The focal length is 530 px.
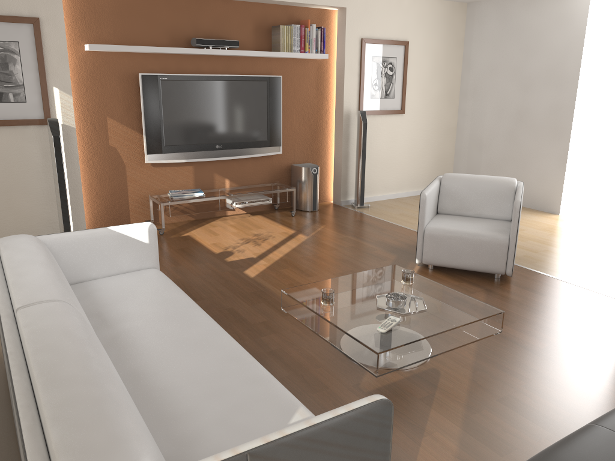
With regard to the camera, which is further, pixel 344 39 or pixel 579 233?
pixel 344 39

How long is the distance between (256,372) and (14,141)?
365 cm

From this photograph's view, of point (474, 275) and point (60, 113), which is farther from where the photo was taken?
point (60, 113)

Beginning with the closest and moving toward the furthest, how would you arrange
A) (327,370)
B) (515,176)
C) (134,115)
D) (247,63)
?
(327,370), (134,115), (247,63), (515,176)

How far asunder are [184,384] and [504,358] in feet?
6.15

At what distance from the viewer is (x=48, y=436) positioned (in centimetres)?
126

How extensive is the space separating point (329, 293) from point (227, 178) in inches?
133

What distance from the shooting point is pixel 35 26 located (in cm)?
447

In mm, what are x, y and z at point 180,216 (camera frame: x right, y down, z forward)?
(-1392, -155, 5838)

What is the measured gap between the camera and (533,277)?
4286 mm

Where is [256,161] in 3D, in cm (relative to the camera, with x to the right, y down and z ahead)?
(-60, -80, 618)

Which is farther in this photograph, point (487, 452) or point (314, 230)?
point (314, 230)

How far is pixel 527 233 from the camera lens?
18.2 feet

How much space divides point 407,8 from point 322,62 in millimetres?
1274

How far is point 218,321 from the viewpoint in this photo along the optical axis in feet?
11.3

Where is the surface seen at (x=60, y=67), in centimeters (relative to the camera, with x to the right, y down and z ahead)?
(-216, -142, 465)

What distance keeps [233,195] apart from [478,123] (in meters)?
3.58

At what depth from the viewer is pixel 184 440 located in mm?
1742

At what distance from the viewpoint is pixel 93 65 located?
502 centimetres

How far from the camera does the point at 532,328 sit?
11.2 feet

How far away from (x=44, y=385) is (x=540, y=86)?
6336mm

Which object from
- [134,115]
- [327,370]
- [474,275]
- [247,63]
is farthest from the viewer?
[247,63]

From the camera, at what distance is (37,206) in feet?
15.8
